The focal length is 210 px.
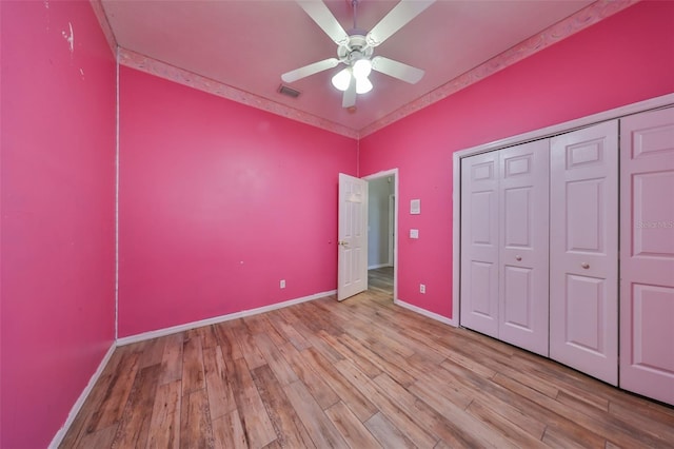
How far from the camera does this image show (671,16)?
1416 mm

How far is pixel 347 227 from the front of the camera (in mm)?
3516

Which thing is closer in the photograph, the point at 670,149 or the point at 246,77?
the point at 670,149

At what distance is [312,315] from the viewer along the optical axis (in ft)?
9.39

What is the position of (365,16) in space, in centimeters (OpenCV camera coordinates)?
(24, -171, 177)

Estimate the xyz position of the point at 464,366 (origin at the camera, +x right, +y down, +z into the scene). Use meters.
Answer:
(1.10, 1.22, 1.85)

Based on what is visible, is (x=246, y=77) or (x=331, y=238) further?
(x=331, y=238)

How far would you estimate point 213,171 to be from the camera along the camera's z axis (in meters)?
2.63

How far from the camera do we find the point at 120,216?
84.0 inches

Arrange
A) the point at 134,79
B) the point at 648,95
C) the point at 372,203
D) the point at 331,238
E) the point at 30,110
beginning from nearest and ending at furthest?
the point at 30,110 < the point at 648,95 < the point at 134,79 < the point at 331,238 < the point at 372,203

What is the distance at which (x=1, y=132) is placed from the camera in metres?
0.85

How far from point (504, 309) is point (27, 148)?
11.8 ft

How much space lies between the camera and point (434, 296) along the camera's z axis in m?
2.77

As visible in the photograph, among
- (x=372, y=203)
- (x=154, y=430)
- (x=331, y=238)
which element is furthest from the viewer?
(x=372, y=203)

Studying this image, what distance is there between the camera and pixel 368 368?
1.82 m

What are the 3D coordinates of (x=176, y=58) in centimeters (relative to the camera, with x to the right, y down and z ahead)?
(-169, -175, 226)

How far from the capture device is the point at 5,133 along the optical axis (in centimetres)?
88

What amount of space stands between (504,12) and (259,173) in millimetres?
2905

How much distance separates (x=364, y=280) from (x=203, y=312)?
2466 mm

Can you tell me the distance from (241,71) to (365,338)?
327cm

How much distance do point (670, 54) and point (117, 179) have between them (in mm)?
4487

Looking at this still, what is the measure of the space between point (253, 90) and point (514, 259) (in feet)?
11.8

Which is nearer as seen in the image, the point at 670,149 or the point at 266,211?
the point at 670,149
